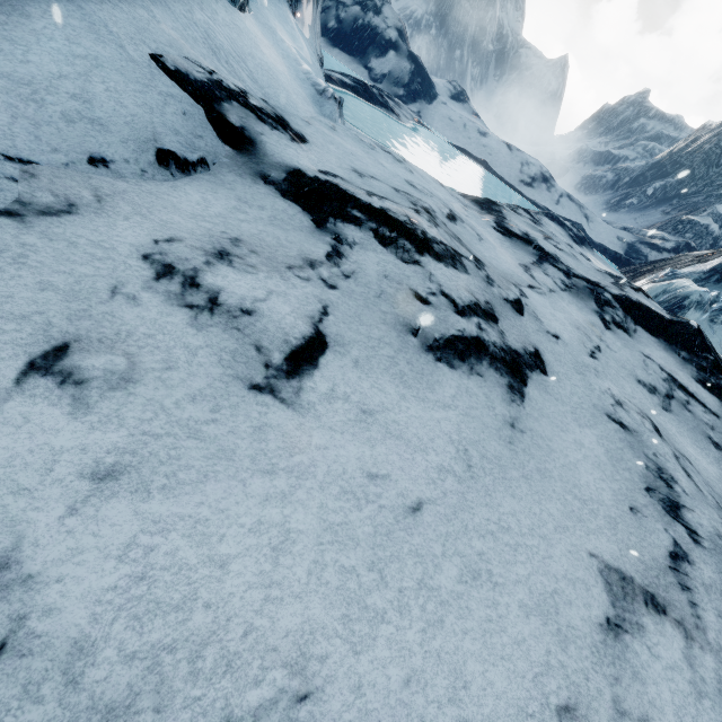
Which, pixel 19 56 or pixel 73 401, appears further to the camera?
pixel 19 56

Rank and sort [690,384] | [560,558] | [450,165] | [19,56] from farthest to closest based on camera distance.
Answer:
[450,165], [690,384], [19,56], [560,558]

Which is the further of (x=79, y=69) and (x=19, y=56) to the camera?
(x=79, y=69)

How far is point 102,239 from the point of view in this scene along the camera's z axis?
2.78m

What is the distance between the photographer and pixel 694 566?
376 centimetres

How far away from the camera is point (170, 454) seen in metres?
2.00

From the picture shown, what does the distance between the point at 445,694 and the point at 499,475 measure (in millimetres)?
1833

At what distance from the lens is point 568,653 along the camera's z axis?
2.41 meters

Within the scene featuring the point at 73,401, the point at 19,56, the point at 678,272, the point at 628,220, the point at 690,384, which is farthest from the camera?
the point at 628,220

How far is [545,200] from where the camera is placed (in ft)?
120

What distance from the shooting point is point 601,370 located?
6.92 metres

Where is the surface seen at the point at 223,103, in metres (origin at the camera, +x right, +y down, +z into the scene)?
(-1.99, -3.74, 5.24)

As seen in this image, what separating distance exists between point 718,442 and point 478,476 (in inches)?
307

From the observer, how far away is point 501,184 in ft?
103

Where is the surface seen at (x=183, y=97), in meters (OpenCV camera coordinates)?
(-2.31, -3.43, 4.70)

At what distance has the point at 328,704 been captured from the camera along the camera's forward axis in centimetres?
164

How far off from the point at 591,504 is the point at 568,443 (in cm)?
86

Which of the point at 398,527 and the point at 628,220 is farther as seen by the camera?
the point at 628,220

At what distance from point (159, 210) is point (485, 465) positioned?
3.90 metres

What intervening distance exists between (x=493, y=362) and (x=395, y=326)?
61.3 inches

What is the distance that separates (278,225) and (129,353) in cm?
259

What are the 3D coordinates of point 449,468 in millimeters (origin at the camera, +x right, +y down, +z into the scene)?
(754, 917, 3074)

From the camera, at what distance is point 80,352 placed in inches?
83.9
